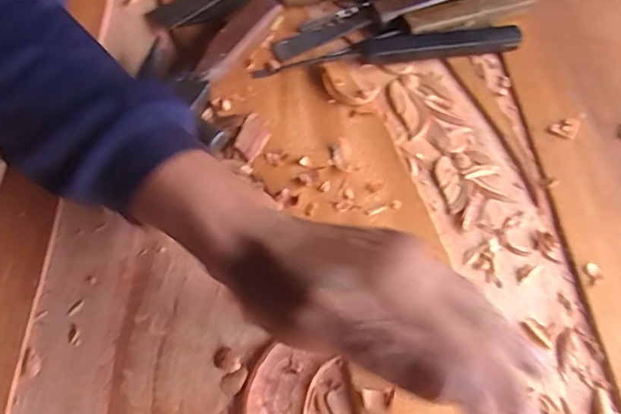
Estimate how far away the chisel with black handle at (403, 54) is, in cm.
47.7
